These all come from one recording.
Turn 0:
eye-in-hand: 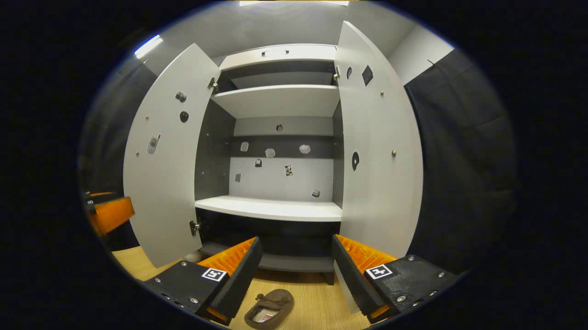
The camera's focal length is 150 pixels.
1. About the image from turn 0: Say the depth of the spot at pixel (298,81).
0.546 m.
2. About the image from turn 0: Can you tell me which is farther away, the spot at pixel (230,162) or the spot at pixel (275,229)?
The spot at pixel (230,162).
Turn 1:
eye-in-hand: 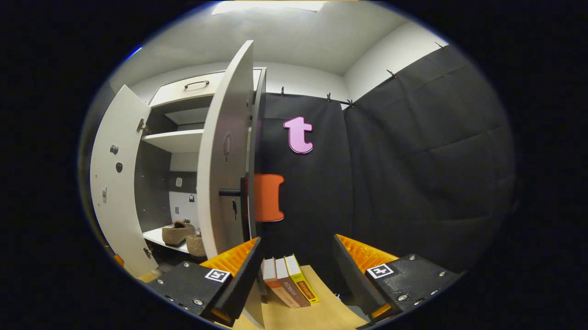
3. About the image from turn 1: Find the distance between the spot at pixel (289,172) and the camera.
0.801 m.
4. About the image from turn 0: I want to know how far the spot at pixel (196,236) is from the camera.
0.364 m.
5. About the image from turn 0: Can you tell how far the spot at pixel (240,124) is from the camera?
0.737 m.
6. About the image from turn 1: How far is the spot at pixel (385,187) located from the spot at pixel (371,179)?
0.111 m.
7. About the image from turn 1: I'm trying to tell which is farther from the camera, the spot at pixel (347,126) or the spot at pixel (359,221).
The spot at pixel (347,126).
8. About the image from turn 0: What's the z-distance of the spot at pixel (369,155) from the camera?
0.234 m.
